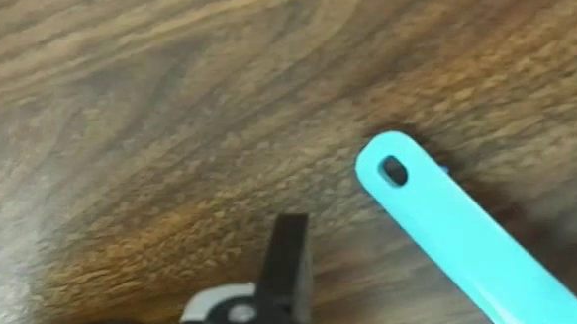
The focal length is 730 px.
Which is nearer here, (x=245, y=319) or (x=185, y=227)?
(x=245, y=319)

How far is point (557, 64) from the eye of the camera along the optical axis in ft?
0.687

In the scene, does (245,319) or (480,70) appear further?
(480,70)

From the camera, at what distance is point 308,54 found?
22.6 cm

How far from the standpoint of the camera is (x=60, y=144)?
25.6cm

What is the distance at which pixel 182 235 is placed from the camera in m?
0.257

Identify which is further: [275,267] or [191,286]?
[191,286]

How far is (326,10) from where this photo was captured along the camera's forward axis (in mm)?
220

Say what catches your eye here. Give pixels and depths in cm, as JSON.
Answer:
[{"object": "spoon", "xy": [488, 265], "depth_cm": 21.0}]

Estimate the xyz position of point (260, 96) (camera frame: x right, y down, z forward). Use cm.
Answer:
(-0.8, -2.1, 23.4)

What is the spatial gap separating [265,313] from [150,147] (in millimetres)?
142

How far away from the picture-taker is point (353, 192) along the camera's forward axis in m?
0.238

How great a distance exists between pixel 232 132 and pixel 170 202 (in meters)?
0.035

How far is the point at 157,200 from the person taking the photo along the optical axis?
0.255 m

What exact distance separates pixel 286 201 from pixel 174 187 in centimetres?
3.8

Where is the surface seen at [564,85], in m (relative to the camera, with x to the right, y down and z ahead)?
(0.083, -0.023, 0.211)

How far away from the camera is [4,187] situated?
26.6cm

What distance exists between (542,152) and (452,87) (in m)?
0.035
